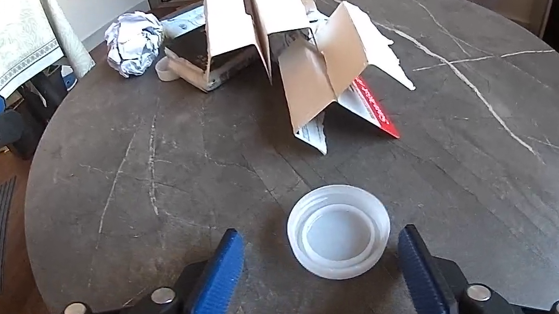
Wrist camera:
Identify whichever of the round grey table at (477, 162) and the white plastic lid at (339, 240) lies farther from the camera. Of the round grey table at (477, 162) and the white plastic lid at (339, 240), the one sitting further away is the round grey table.
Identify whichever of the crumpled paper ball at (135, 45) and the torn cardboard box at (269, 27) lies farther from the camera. Of the crumpled paper ball at (135, 45) and the torn cardboard box at (269, 27), the one sitting further away is the crumpled paper ball.
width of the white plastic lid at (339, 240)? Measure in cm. Measured across, the white plastic lid at (339, 240) comes to 4.3 centimeters.
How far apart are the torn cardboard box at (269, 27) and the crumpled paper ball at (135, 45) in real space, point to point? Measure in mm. Measured in 3D, the distance from the torn cardboard box at (269, 27) to the crumpled paper ball at (135, 45) is 136 millimeters.
